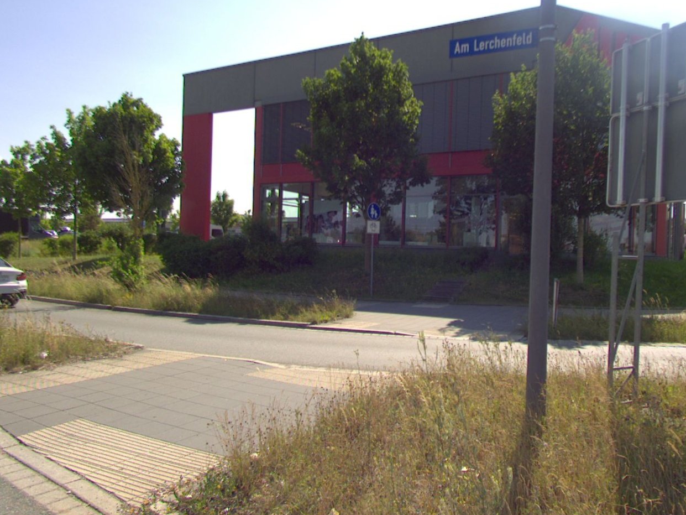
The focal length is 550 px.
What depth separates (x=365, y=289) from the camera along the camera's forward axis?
20.0m

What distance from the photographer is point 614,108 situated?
5.44 metres

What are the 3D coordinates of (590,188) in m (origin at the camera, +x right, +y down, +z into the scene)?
(7.26, -1.96, 15.80)

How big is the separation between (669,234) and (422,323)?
19.6 meters

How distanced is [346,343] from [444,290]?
889cm

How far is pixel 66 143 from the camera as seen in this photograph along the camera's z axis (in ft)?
100

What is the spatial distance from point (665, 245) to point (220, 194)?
42.7 metres

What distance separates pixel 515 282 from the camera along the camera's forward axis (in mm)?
19040

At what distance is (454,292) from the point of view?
59.2 ft

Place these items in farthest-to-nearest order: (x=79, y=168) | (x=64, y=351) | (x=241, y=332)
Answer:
(x=79, y=168) > (x=241, y=332) > (x=64, y=351)

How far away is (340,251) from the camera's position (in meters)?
26.3

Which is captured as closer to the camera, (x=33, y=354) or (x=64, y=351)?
(x=33, y=354)

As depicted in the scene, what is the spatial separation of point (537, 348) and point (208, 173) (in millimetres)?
29067

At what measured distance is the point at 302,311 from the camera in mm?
13220

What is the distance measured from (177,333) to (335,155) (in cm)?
1099

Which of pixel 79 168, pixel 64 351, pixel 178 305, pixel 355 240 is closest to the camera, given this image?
pixel 64 351

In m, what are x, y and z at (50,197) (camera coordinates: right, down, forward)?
(-15.25, -3.04, 29.60)

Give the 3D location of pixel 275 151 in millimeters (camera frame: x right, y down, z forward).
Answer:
(-3890, -5934, 31925)

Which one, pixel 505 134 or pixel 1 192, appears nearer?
pixel 505 134

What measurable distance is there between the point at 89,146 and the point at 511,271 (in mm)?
19902

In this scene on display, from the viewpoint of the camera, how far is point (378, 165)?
19.8 m

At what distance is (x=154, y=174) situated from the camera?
26626 millimetres
